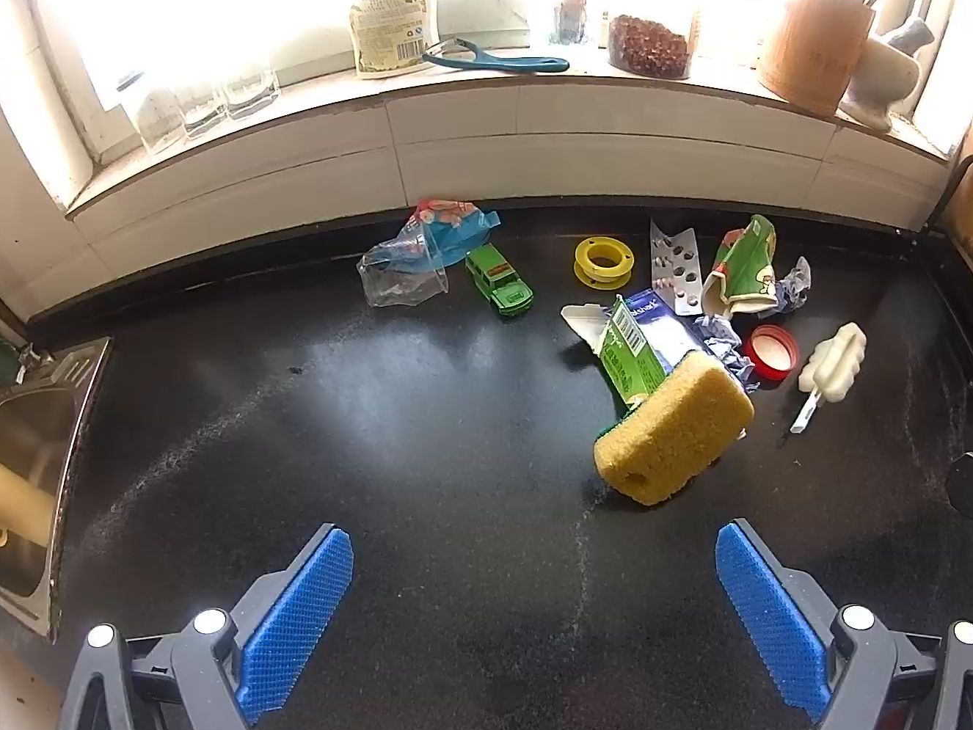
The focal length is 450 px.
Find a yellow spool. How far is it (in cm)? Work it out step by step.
Pixel: (602, 261)
Edge pixels: (573, 257), (632, 269)
Span in pixels = √((632 − 573)² + (269 − 257)²) = 60 px
True span ≈ 5.7 cm
Distance = focal length × true span / span in pixels = 450 × 5.7 / 60 = 42.8 cm
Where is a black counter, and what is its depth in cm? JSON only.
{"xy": [380, 452], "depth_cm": 33.4}
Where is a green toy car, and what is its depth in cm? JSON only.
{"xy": [500, 281], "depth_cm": 38.8}
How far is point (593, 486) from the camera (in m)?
0.321
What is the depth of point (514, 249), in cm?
43.8
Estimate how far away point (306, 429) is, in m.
0.343
